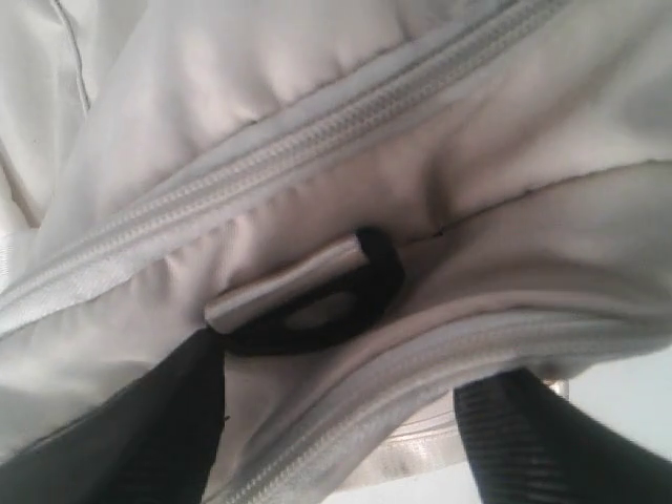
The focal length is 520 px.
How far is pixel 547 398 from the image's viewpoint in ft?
0.285

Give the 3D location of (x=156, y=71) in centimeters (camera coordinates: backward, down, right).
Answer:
(-10.9, -3.3, -3.7)

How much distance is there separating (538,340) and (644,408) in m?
0.166

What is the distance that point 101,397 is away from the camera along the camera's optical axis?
0.138m

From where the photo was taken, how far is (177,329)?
12.5 cm

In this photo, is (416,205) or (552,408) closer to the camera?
(552,408)

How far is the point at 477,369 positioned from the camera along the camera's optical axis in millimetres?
98

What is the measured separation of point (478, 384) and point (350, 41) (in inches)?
2.82

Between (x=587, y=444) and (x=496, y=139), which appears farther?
(x=496, y=139)

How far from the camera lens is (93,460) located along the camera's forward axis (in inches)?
2.68

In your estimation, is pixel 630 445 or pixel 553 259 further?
pixel 553 259

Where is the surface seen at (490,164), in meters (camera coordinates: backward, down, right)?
(-0.109, -0.014, 0.033)

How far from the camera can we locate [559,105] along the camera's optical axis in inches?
4.09

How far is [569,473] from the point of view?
68 millimetres

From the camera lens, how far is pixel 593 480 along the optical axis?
6.5 centimetres

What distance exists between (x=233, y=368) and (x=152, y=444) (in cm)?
4.7

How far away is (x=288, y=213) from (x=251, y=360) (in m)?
0.038
